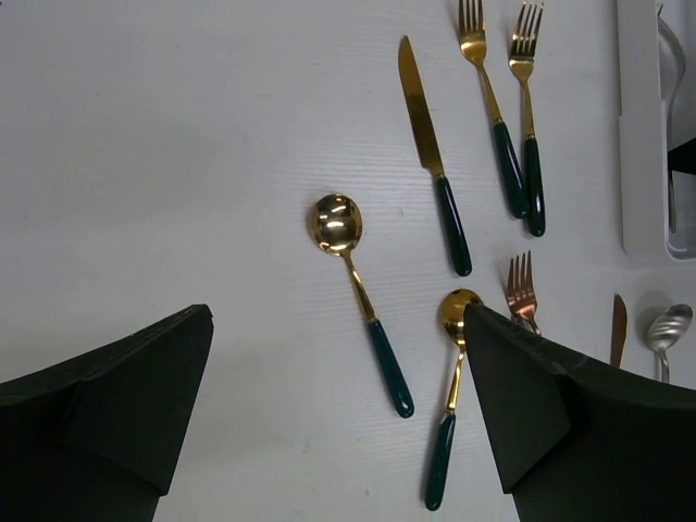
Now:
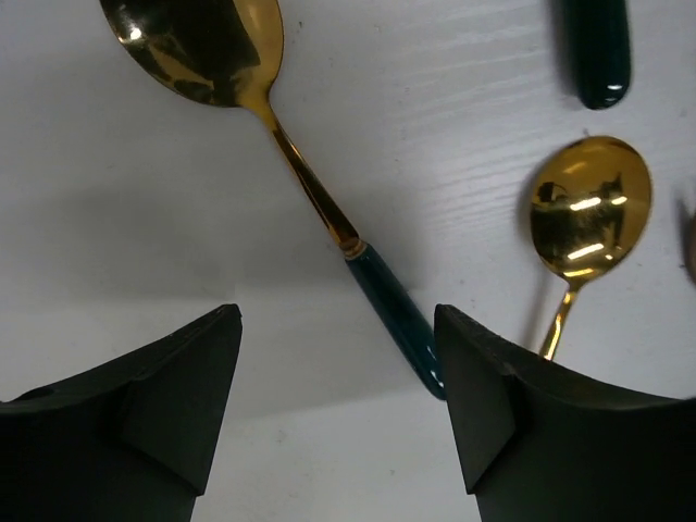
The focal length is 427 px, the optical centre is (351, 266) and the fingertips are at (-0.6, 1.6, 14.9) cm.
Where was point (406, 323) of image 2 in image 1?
[389, 364]
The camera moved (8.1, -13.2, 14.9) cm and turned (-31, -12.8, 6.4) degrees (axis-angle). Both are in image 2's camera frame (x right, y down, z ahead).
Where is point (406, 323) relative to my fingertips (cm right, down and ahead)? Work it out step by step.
Same point in image 1: (389, 364)
Lens distortion: small
With the camera's turn undone = (389, 364) rotated by (31, 12.8, -6.4) degrees = (492, 114)
Parallax in y = 114 − 323 = -209 px
Pixels from centre = 114 − 266 = -152 px
Depth = (focal length × move down − pixels from centre × move ahead) / parallax = (427 × (-13.2) − (-152) × 14.9) / (-209) = (-5636.4 − (-2264.8)) / (-209) = -3371.6 / (-209) = 16.1 cm
Right of the camera = (x − centre x) × depth / focal length = (406 − 351) × 16.1 / 427 = 2.1 cm
Down from the camera = (y − centre y) × depth / focal length = (323 − 266) × 16.1 / 427 = 2.1 cm
From the fingertips = (right, down, depth) − fingertips = (2.1, 2.1, 16.1) − (-0.6, 1.6, 14.9) = (2.7, 0.5, 1.2) cm
Between the fingers? maybe
